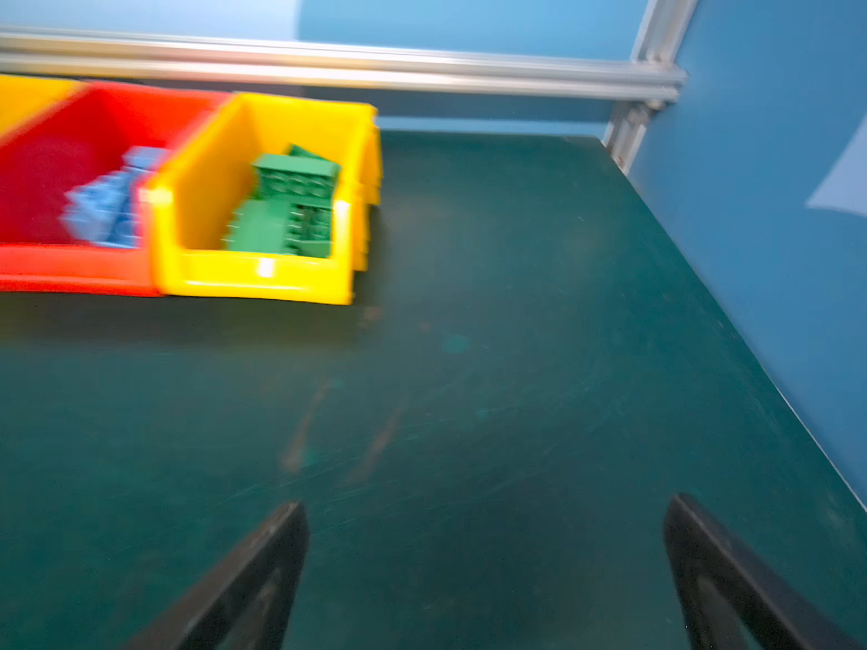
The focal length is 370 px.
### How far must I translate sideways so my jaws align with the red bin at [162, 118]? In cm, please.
left by 26.7 cm

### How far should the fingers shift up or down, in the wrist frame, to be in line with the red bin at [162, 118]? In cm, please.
up by 8.1 cm

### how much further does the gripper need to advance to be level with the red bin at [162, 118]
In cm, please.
approximately 30.5 cm

